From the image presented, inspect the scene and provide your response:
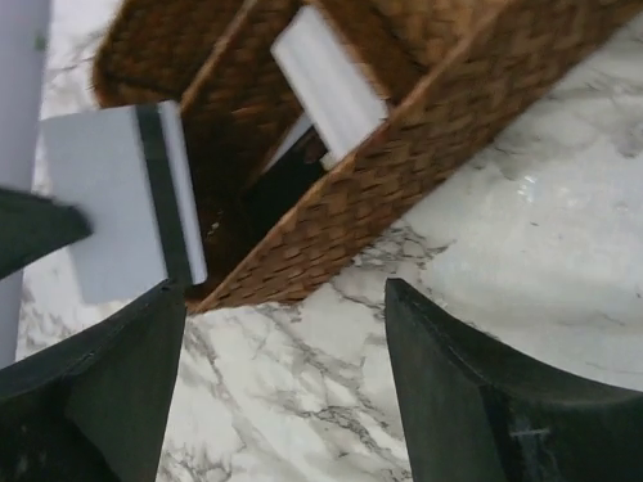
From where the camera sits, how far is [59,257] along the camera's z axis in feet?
1.717

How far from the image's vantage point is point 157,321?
0.121 meters

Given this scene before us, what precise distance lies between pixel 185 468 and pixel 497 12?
373 millimetres

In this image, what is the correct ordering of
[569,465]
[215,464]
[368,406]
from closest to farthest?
[569,465] < [368,406] < [215,464]

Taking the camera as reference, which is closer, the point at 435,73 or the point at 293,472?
the point at 435,73

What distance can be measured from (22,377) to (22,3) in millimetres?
636

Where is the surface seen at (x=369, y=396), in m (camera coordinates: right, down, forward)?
(0.026, 0.085, 0.279)

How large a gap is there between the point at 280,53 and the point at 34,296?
1.575 feet

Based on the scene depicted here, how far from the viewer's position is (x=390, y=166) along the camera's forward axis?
0.204 m

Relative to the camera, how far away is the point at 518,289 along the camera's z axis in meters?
0.228

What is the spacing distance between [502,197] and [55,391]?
0.669 ft

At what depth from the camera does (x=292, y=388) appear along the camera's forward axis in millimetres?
315

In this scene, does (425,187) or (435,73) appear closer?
(435,73)

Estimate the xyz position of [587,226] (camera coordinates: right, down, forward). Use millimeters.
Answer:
(109, -6, 210)

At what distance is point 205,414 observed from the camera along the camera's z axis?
1.215 ft

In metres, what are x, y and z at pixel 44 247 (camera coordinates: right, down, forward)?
(-0.119, 0.003, 0.211)

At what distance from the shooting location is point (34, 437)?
6.7 cm

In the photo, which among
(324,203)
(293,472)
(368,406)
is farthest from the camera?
(293,472)

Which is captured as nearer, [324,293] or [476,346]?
[476,346]

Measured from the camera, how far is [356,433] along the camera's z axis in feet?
0.933

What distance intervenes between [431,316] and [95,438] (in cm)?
7.0

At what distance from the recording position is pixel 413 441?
115 millimetres

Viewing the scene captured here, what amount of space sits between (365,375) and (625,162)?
0.163 meters
